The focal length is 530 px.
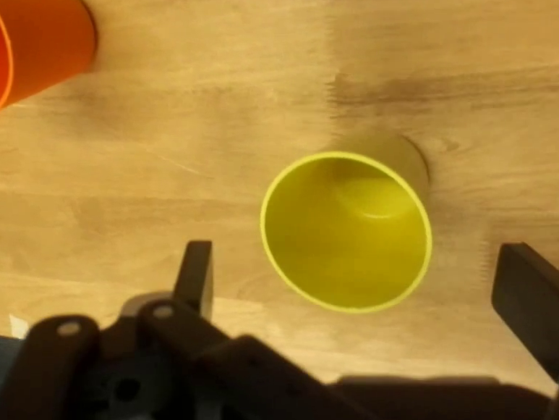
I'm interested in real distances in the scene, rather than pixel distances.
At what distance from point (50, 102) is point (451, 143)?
0.273 m

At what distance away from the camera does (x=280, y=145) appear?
0.322m

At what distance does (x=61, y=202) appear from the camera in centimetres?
40.6

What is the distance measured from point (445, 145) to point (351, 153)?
9.0cm

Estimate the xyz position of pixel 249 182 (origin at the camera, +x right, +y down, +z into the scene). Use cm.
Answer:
(-1.9, -1.7, 34.0)

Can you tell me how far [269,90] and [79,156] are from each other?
0.526 feet

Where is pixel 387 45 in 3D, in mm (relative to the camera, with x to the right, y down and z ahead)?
(56, -86, 279)

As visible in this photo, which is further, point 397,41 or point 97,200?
point 97,200

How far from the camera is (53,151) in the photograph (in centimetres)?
38.9

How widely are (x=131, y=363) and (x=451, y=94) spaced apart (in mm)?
225

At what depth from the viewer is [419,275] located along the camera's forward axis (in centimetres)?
22.7

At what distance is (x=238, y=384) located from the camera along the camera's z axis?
0.086 meters

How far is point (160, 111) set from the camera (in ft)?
1.124

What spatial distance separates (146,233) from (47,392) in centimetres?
30.5

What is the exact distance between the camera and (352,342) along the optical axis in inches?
14.17

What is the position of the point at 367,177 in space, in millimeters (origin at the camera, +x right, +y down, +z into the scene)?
(51, -19, 309)

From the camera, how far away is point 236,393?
0.086 meters

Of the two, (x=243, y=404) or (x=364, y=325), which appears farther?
(x=364, y=325)

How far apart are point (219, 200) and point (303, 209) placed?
2.99 inches

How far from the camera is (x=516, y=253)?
152 millimetres

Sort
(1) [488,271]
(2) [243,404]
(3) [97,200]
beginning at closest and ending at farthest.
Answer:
(2) [243,404], (1) [488,271], (3) [97,200]

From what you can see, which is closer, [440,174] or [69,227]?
[440,174]

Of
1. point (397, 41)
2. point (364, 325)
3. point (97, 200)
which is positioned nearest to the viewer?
point (397, 41)
